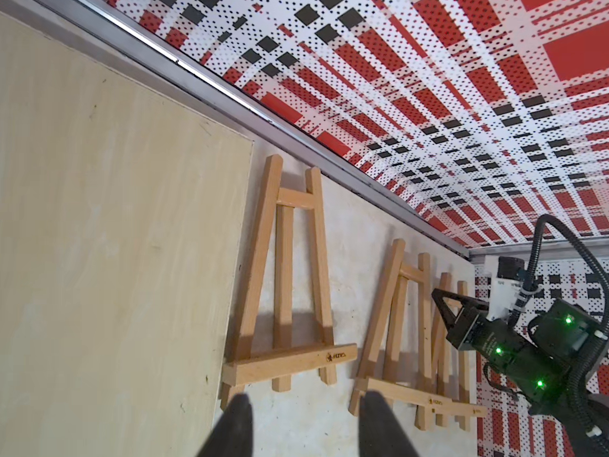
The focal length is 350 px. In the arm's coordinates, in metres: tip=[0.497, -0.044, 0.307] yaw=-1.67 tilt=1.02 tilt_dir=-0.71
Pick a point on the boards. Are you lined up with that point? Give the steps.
Boards: pixel (199, 258)
Where the gripper would land if lowered vertically: (72, 359)
Error right in the picture: about 0.101 m
Error up in the picture: about 0.089 m
Picture right, in the arm's axes = (cos(yaw), sin(yaw)) = (cos(-1.67), sin(-1.67)) = (-0.099, -0.995)
Picture up, in the arm's axes = (-sin(yaw), cos(yaw)) = (0.995, -0.099)
Move = error right * picture right + error up * picture up = 0.101 * (-0.099, -0.995) + 0.089 * (0.995, -0.099) = (0.079, -0.109) m
Target = tip + move = (0.497, -0.044) + (0.079, -0.109) = (0.576, -0.153) m
Length of the move = sqrt(0.079^2 + (-0.109)^2) = 0.135 m
Lined up (within 0.02 m)? 0.135 >= 0.02, so no
